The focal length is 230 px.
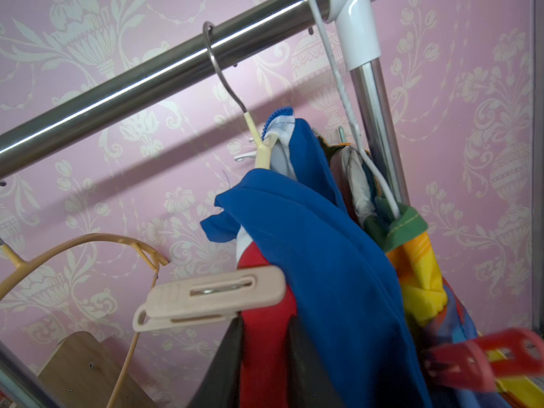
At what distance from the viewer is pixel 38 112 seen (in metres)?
0.308

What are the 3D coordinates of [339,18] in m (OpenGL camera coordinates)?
(0.041, 0.107, -0.142)

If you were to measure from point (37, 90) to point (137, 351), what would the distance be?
0.446m

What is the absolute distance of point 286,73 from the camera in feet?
1.088

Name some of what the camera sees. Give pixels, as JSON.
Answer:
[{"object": "pink-beige clothespin", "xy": [208, 300]}, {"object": "red clothespin", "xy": [494, 357]}]

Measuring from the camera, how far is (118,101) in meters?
0.139

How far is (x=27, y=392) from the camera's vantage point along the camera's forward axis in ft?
0.657

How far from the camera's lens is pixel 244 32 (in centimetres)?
13.6

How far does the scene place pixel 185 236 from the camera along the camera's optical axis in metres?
0.389

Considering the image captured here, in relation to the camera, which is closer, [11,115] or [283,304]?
[283,304]

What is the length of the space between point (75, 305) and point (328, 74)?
56.3 cm

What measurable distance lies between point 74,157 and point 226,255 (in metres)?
0.274

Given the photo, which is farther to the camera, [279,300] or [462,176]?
[462,176]

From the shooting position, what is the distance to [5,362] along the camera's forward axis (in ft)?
0.631

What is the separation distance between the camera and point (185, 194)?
367 millimetres

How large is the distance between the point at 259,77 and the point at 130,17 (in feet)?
0.597

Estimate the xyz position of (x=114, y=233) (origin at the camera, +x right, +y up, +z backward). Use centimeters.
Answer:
(-26.3, -4.5, -37.1)

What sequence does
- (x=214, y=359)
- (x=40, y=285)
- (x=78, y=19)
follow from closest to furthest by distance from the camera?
1. (x=214, y=359)
2. (x=78, y=19)
3. (x=40, y=285)
